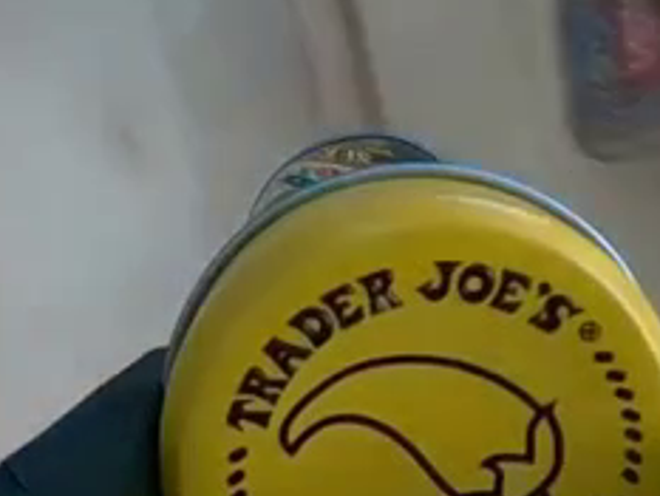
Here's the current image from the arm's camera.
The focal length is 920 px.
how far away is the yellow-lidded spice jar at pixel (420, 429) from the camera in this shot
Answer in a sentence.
The camera sees the yellow-lidded spice jar at pixel (420, 429) at a depth of 3.2 in.
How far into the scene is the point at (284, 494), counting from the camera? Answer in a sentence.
From the look of it, the point at (284, 494) is 3.2 in from the camera.
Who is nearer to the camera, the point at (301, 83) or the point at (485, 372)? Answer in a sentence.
Between the point at (301, 83) and the point at (485, 372), the one more in the foreground is the point at (485, 372).
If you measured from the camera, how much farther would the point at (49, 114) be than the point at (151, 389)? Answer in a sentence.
Relative to the point at (151, 389), the point at (49, 114) is further back by 8.4 in.
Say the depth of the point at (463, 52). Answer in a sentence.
Relative to the camera, the point at (463, 52) sits at a depth of 10.8 in.
